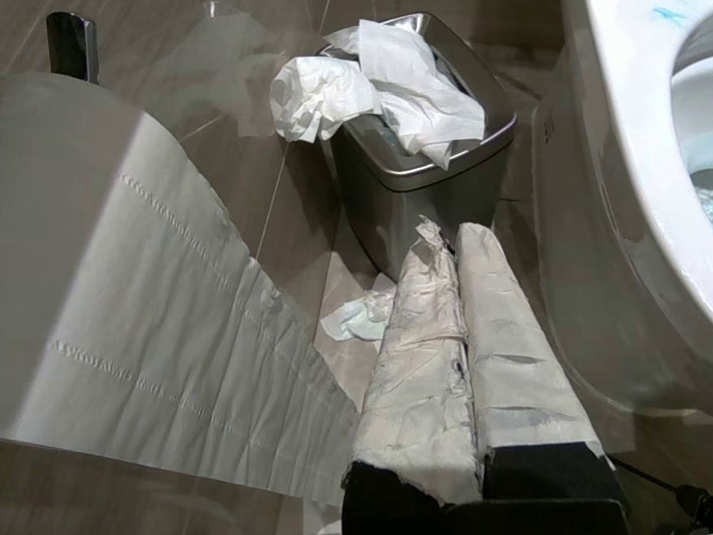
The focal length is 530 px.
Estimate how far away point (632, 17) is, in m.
0.42
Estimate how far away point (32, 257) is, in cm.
12.5
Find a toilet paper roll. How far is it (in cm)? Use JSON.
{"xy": [48, 259], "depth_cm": 12.7}
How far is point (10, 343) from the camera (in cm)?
11.9
